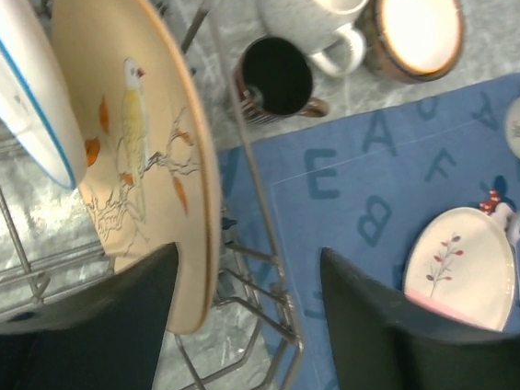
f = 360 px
Scanning the photo from top to bottom, do you reach the white mug seen at (313, 17) before the dark mug seen at (274, 85)?
=> yes
Which of the dark mug seen at (274, 85) or the white mug seen at (313, 17) has the larger y coordinate if y increases downward in the image?
=> the dark mug
